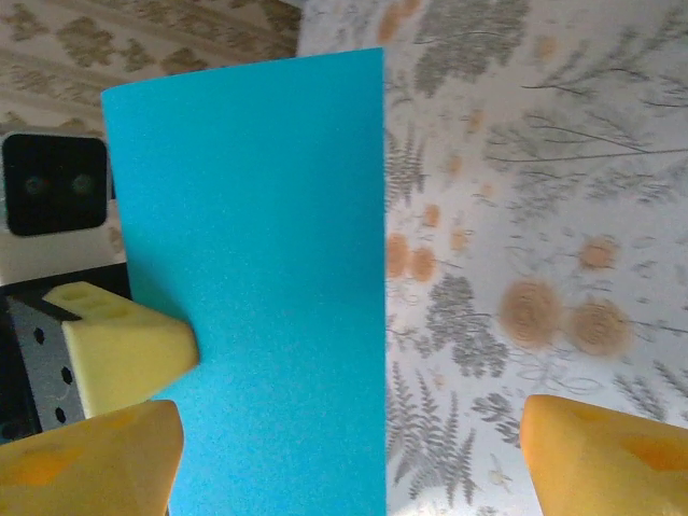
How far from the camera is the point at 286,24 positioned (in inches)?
28.25

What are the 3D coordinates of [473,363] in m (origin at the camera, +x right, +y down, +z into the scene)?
(0.088, 0.072, 0.285)

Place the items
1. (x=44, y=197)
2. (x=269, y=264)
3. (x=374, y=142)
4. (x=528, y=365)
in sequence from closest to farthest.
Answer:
(x=374, y=142), (x=269, y=264), (x=44, y=197), (x=528, y=365)

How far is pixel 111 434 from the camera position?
0.241 feet

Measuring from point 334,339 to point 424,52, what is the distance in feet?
1.079

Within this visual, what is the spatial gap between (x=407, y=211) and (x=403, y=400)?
0.523ft

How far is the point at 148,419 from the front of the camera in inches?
3.14

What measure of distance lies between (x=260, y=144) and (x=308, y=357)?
0.199ft

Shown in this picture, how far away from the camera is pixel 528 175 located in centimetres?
25.9

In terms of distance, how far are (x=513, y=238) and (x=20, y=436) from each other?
268 mm

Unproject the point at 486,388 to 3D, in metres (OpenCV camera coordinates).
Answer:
(0.093, 0.085, 0.273)

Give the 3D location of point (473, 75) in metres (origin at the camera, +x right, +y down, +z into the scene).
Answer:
(0.096, -0.135, 0.309)

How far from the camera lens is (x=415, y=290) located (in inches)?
13.69

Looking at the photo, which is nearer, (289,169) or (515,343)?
(289,169)

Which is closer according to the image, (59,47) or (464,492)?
(464,492)

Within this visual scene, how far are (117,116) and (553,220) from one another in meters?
0.223

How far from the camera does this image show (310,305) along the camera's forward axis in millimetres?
117

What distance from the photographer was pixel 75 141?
0.174 meters

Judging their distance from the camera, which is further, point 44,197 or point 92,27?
point 92,27

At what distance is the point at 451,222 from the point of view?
316 millimetres

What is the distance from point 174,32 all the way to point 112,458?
72.7cm

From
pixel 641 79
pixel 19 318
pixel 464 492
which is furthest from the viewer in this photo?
pixel 464 492

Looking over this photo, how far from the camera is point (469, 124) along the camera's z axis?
308 mm
